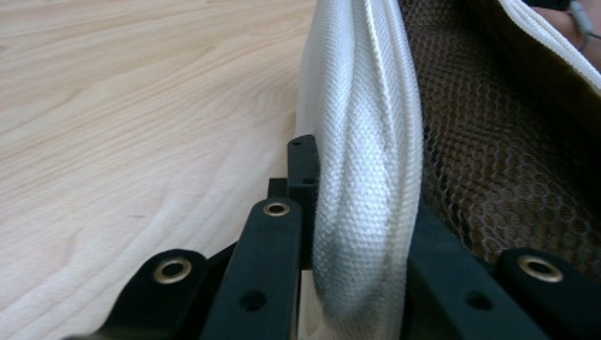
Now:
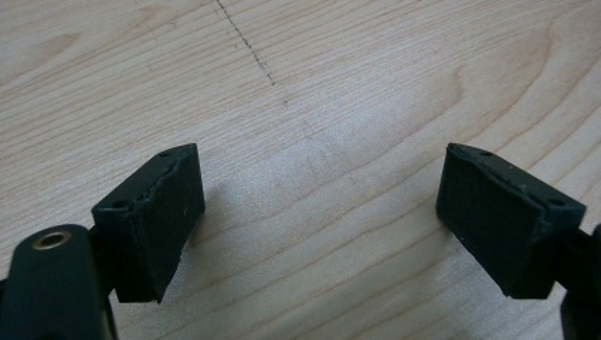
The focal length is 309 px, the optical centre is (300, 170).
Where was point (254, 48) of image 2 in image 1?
out of view
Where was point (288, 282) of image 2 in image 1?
out of view
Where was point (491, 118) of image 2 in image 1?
[93, 272]
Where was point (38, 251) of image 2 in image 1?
on the gripper
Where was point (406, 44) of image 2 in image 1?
[33, 213]
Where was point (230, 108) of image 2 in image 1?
out of view
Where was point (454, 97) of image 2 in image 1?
[65, 258]
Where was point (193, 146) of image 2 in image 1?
on the gripper
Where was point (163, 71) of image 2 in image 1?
out of view
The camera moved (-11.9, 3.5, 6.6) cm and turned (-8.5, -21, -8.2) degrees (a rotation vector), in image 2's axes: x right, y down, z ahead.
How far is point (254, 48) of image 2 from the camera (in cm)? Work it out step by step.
Same point in image 1: out of view, so can't triangulate
Depth by eye ≈ 13.1 cm
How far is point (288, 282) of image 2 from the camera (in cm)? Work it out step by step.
Same point in image 1: out of view, so can't triangulate
Depth by eye ≈ 9.3 cm
